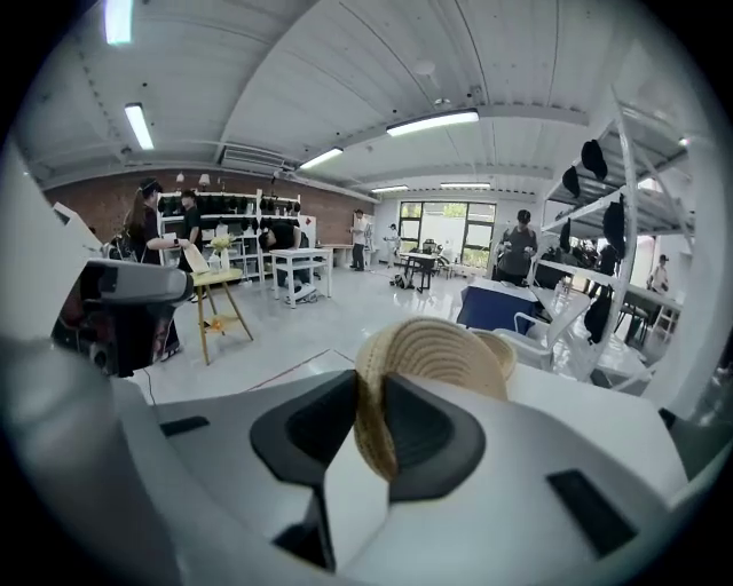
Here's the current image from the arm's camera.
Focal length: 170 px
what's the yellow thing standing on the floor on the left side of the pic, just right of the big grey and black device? It's a small yellow table with thin splayed legs.
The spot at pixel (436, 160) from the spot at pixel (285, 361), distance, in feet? 14.9 feet
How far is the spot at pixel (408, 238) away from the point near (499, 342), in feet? 19.7 feet
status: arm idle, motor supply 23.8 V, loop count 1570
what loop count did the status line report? 1570
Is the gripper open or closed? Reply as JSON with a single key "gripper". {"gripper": "closed"}
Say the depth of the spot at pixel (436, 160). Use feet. 10.6 feet
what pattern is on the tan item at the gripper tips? curved, concentric woven ridges
